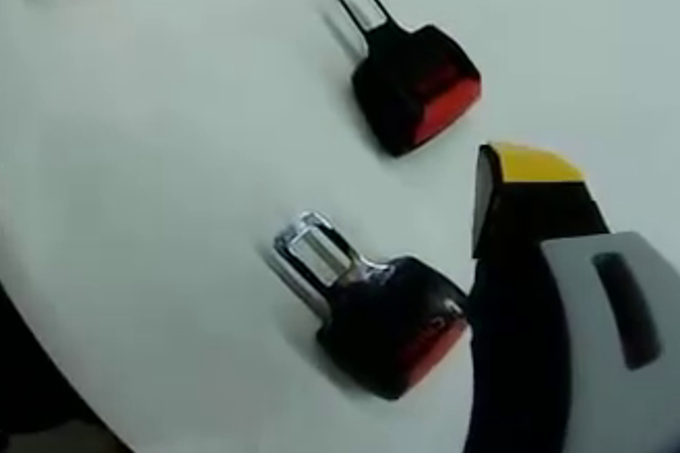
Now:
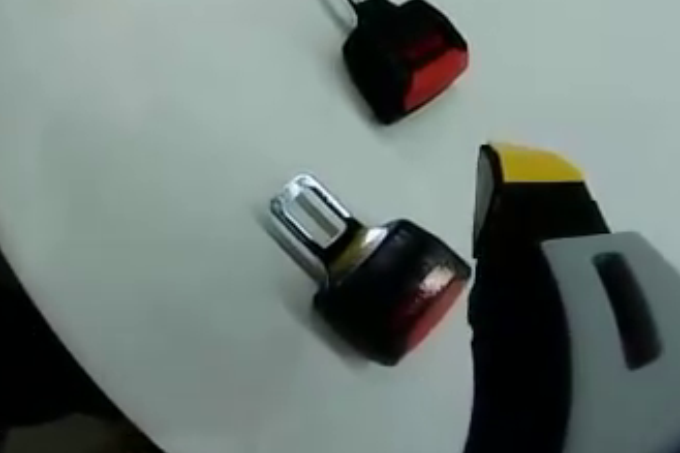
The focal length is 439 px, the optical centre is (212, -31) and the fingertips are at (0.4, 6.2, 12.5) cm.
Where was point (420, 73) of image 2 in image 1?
[432, 105]
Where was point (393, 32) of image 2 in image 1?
[405, 62]
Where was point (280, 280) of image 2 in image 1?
[282, 313]
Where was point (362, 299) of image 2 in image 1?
[366, 335]
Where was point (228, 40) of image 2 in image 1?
[234, 67]
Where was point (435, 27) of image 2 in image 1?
[447, 57]
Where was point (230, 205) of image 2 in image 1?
[233, 233]
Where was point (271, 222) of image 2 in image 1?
[275, 259]
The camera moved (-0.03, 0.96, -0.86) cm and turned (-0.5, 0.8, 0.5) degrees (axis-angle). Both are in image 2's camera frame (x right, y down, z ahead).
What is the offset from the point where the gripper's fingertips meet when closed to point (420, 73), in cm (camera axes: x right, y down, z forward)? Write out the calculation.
Same point in image 1: (432, 105)
Lens distortion: too large to triangulate
Estimated depth ≈ 18.1 cm
Right of the camera ≈ 9.5 cm
Down from the camera ≈ 4.8 cm
From the fingertips = (right, down, depth) − fingertips = (9.5, 4.8, 18.1) − (0.4, 6.2, 12.5) = (9.1, -1.4, 5.6) cm
If I closed now, would that point be between the fingertips? no
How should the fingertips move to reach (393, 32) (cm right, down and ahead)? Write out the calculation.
Same point in image 1: (405, 62)
Lens distortion: too large to triangulate
Estimated depth ≈ 19.3 cm
Right of the camera ≈ 8.5 cm
Down from the camera ≈ 3.0 cm
From the fingertips = (right, down, depth) − fingertips = (8.5, 3.0, 19.3) − (0.4, 6.2, 12.5) = (8.1, -3.2, 6.8) cm
If I closed now, would that point be between the fingertips? no
